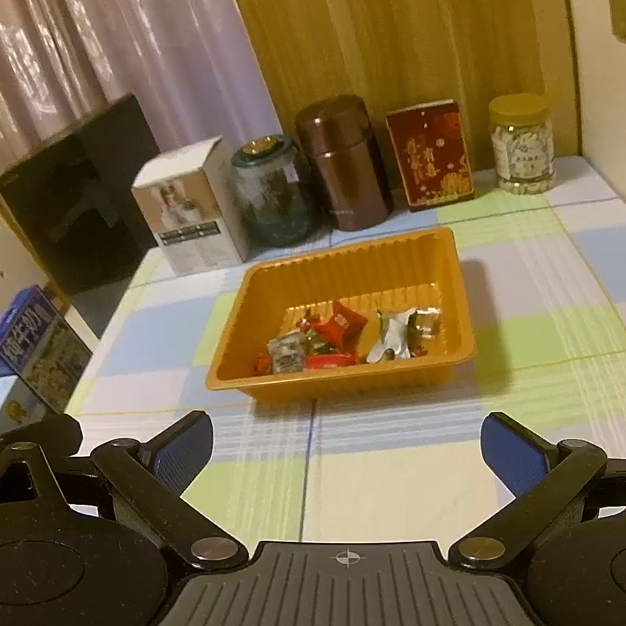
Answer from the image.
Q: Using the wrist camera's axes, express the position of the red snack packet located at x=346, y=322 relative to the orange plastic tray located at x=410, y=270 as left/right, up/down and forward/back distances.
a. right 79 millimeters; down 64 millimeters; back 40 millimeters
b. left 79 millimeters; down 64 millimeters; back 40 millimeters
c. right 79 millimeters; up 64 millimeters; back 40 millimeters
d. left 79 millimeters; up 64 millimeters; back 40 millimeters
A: b
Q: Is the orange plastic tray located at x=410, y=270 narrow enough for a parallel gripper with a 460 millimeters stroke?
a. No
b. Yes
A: b
